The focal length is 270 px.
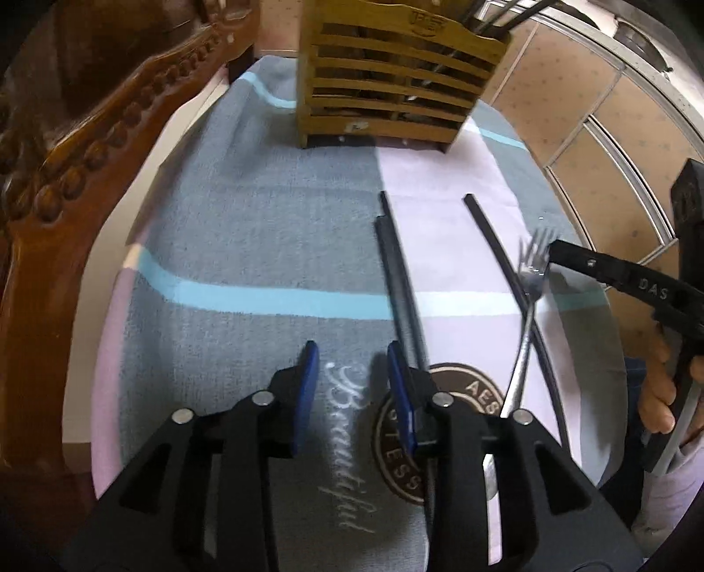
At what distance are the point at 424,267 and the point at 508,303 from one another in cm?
6.6

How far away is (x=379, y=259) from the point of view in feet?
0.532

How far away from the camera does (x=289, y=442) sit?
66 mm

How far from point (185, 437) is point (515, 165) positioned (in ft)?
1.112

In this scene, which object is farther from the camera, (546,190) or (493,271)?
(546,190)

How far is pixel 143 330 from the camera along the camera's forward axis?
0.091 m

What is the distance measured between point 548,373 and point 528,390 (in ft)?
0.074

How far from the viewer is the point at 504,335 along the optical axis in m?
0.151

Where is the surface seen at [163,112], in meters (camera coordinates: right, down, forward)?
(-0.095, -0.084, 0.092)

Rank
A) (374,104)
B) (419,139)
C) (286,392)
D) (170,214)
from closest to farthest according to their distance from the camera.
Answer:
(286,392) < (170,214) < (374,104) < (419,139)

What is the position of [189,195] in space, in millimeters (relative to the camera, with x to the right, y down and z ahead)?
(-108, -55, 150)

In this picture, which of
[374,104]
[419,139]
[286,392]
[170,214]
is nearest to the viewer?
[286,392]

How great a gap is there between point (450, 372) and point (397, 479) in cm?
6.5

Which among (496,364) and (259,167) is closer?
(496,364)

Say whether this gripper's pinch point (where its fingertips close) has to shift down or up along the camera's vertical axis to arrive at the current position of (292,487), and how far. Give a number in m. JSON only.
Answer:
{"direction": "down", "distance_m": 0.060}

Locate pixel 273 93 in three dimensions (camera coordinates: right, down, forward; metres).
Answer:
(-0.082, -0.193, 0.223)

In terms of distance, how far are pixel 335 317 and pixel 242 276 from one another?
55mm

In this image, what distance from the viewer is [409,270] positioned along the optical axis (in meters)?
0.162

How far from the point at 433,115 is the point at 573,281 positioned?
0.627 feet

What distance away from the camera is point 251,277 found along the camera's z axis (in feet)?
0.459

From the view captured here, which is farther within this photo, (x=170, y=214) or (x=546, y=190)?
(x=546, y=190)

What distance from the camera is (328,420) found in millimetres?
115

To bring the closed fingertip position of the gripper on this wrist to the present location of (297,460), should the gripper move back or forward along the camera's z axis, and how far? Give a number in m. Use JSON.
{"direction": "back", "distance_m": 0.028}

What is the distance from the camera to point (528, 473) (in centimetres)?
4.4

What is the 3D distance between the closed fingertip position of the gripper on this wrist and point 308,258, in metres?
0.058

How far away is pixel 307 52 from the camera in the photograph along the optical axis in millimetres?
125

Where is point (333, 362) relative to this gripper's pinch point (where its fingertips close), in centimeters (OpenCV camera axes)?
(-0.9, 0.6, -0.1)
